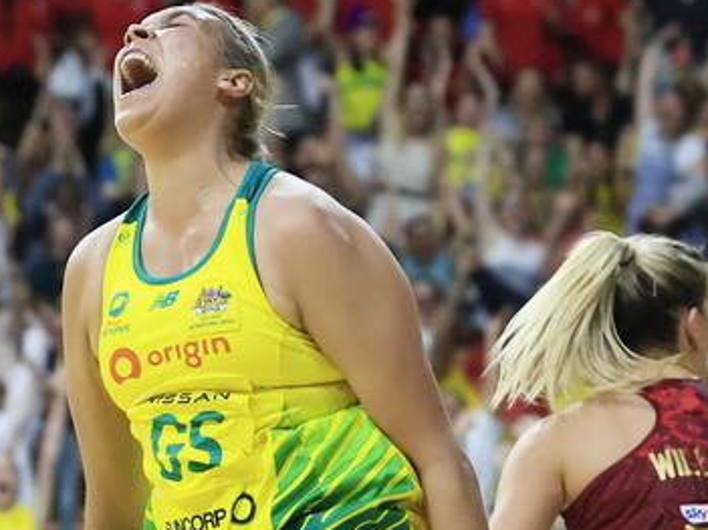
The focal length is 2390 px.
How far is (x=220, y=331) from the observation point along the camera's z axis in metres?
4.19

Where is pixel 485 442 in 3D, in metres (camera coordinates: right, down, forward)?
(0.64, 0.86, 11.59)

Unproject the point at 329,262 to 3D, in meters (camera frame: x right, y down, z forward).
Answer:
(-0.04, 0.00, 4.19)

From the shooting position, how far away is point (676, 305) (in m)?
4.89

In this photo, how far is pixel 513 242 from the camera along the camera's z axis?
1379 centimetres

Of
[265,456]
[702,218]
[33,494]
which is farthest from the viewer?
[702,218]

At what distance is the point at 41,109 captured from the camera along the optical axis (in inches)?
577

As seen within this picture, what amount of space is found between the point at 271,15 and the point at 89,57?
1.16 m

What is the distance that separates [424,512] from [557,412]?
638mm

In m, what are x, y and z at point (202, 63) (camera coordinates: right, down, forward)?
(-0.28, -0.37, 4.40)

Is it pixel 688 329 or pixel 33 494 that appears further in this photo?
pixel 33 494

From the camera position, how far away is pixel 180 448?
4.24 meters

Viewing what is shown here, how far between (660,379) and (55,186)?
377 inches

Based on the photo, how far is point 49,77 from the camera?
14849mm

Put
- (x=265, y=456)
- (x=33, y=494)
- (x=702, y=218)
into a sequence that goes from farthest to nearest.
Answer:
(x=702, y=218) > (x=33, y=494) > (x=265, y=456)

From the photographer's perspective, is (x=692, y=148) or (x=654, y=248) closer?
(x=654, y=248)

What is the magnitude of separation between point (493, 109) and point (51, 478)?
14.0 feet

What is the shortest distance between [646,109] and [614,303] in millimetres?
10094

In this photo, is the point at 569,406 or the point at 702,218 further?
the point at 702,218

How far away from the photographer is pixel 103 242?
14.8 feet

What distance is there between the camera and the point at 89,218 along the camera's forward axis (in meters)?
14.0

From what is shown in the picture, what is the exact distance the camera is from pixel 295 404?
13.9ft

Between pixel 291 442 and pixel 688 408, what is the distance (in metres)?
0.95
